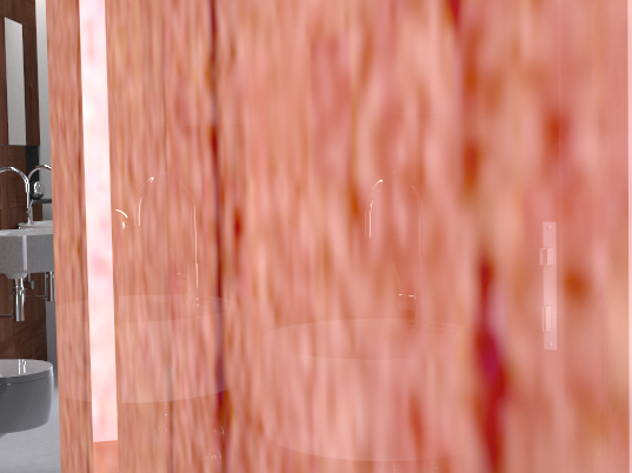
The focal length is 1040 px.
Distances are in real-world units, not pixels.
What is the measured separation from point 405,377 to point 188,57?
0.17 meters

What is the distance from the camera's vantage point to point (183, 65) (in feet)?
1.21

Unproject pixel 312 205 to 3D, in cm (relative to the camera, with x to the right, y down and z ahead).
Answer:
(0, -1, 28)

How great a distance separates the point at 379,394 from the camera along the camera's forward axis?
25 centimetres

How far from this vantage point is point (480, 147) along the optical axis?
21 centimetres

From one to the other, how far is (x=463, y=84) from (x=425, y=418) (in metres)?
0.07

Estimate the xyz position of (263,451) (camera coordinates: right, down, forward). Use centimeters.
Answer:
(-2, 7, 32)

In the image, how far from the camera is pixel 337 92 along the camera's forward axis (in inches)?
10.3

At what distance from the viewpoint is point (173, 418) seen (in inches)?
15.8

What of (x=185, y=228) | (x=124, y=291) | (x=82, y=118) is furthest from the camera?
(x=82, y=118)

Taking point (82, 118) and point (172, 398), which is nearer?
point (172, 398)

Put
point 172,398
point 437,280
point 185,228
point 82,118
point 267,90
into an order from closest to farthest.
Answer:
point 437,280 → point 267,90 → point 185,228 → point 172,398 → point 82,118

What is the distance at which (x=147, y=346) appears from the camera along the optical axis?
0.43 meters

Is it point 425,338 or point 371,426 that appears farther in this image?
point 371,426

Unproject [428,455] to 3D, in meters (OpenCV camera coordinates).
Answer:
(0.02, 0.05, 0.23)

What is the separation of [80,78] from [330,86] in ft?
0.88

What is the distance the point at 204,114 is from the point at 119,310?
0.49 ft

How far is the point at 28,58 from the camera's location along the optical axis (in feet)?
10.6

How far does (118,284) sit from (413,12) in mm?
277

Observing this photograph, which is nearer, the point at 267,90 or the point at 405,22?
the point at 405,22

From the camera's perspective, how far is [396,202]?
24 centimetres

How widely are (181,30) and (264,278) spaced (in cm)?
11

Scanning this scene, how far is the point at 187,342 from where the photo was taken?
380mm
